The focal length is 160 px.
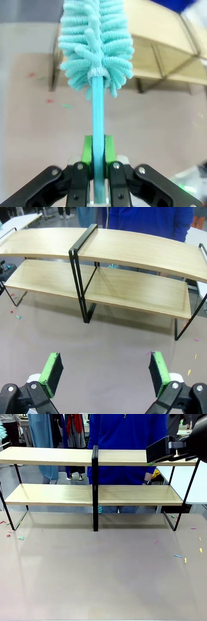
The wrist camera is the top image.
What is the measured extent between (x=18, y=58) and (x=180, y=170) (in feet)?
3.051

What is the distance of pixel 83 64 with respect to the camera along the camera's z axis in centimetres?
12.8

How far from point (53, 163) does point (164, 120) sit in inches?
21.62

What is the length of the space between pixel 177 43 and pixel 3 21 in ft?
6.537

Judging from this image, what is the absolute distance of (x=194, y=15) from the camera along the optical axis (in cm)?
145.2

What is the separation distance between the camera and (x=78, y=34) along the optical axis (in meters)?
0.131

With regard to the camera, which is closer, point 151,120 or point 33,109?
point 33,109

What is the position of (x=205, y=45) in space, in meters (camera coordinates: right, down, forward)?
(0.387, -0.218, 0.479)

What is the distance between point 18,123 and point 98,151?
0.470 m

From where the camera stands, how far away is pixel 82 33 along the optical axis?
0.430 ft

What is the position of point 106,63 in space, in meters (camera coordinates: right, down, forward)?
(0.003, -0.034, 0.130)

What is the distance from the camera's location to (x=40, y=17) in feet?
5.492

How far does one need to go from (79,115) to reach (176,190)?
52.8 cm

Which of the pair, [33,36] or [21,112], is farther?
[33,36]

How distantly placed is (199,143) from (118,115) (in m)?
0.574

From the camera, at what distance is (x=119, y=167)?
0.101 meters

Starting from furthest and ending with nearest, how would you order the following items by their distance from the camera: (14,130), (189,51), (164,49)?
(164,49), (14,130), (189,51)

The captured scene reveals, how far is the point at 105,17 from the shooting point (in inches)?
5.15

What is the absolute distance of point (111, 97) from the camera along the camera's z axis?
66.1cm

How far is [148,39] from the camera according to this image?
0.355 m

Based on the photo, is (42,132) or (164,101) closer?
(42,132)

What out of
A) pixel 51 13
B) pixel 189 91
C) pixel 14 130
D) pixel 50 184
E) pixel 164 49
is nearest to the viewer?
pixel 50 184

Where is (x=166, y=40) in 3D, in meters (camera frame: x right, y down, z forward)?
(0.172, -0.169, 0.378)
